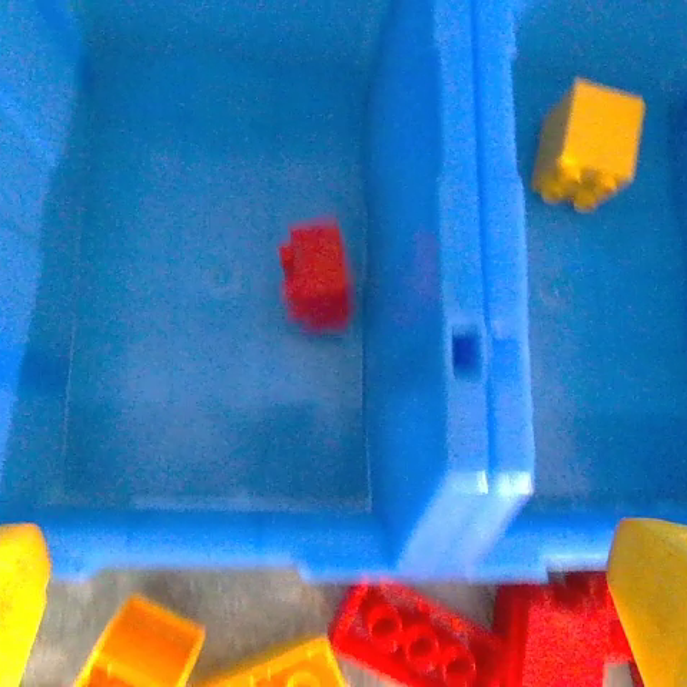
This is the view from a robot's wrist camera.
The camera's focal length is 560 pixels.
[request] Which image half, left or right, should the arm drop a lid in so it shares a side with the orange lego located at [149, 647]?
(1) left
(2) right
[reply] 1
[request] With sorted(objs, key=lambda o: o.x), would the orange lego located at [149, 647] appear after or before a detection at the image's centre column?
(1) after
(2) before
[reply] 2
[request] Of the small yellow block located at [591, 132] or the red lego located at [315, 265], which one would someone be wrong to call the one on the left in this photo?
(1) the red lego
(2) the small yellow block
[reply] 2
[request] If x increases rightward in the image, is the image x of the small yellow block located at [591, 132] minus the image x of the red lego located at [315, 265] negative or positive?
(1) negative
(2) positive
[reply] 2
